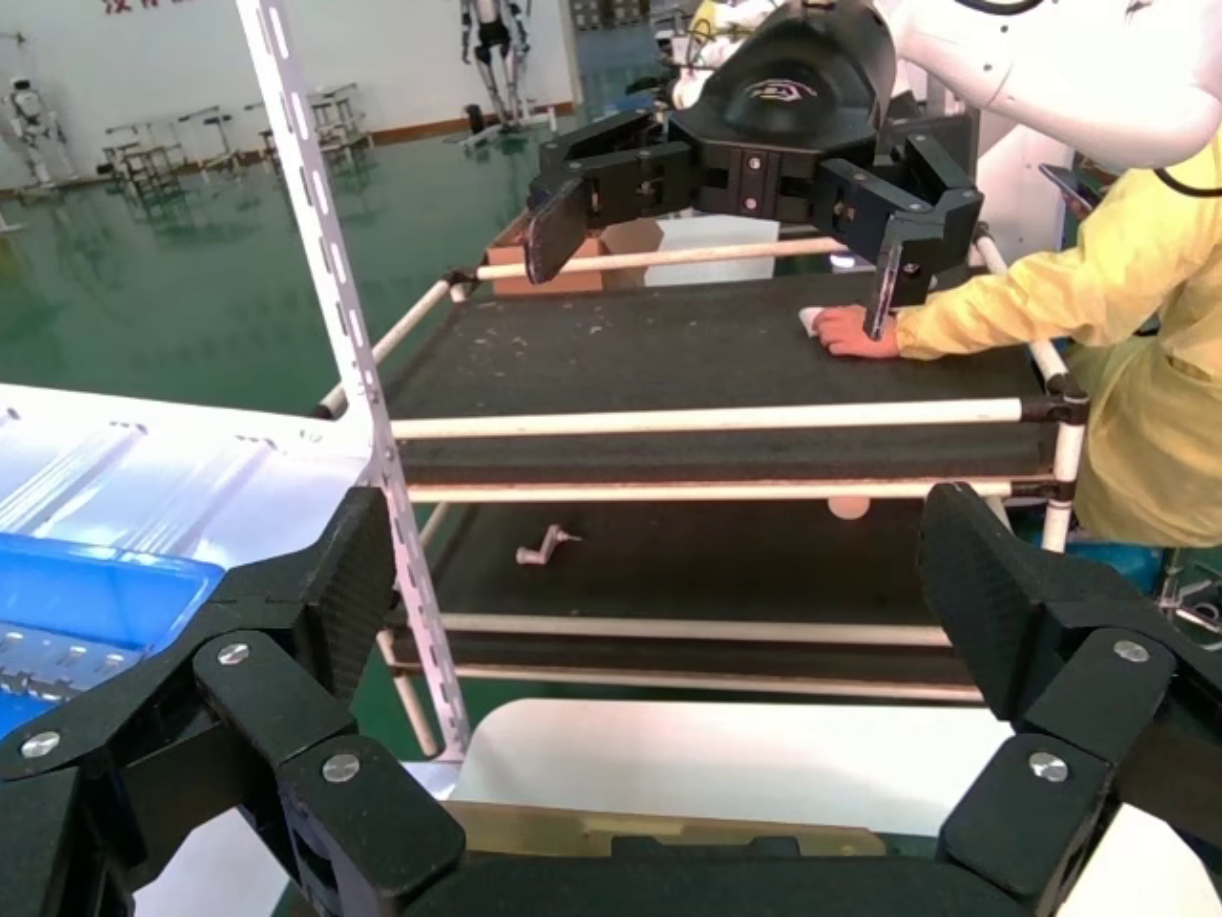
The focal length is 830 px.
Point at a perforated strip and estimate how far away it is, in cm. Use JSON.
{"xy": [31, 656], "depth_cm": 46.7}
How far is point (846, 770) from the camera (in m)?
0.74
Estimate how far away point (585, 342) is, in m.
1.54
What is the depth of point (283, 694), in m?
0.10
